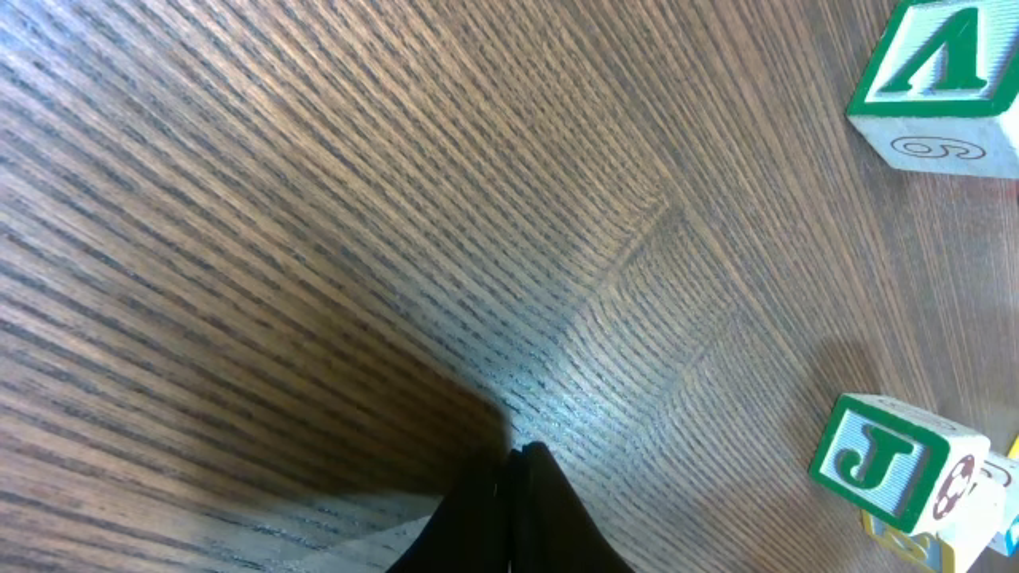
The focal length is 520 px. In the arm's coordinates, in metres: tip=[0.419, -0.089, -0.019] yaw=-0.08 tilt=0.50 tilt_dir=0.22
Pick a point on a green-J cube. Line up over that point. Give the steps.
Green-J cube: pixel (900, 459)
Where the gripper would land: (499, 460)
Offset right in the image ≈ 0.117 m
Offset up in the image ≈ -0.027 m
Image right, in the arm's axes = (cos(yaw), sin(yaw)) = (cos(-0.08), sin(-0.08)) = (0.997, -0.080)
Image up, in the arm's axes = (-sin(yaw), cos(yaw)) = (0.080, 0.997)
Move = offset right × image right + offset up × image up = 0.117 × (0.997, -0.080) + (-0.027) × (0.080, 0.997) = (0.114, -0.036) m
Target = tip + move = (0.419, -0.089) + (0.114, -0.036) = (0.533, -0.125) m
Distance to move = √(0.114² + (-0.036)²) = 0.120 m
Lined up to begin with (within 0.02 m)? 0.120 ≥ 0.02, so no
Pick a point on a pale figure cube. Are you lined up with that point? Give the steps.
Pale figure cube: pixel (932, 112)
Where the gripper would land: (499, 460)
Offset right in the image ≈ 0.093 m
Offset up in the image ≈ 0.065 m
Image right, in the arm's axes = (cos(yaw), sin(yaw)) = (cos(-0.08), sin(-0.08)) = (0.997, -0.080)
Image up, in the arm's axes = (-sin(yaw), cos(yaw)) = (0.080, 0.997)
Move = offset right × image right + offset up × image up = 0.093 × (0.997, -0.080) + 0.065 × (0.080, 0.997) = (0.098, 0.057) m
Target = tip + move = (0.419, -0.089) + (0.098, 0.057) = (0.517, -0.032) m
Distance to move = √(0.098² + 0.057²) = 0.113 m
Lined up (within 0.02 m)? 0.113 ≥ 0.02, so no
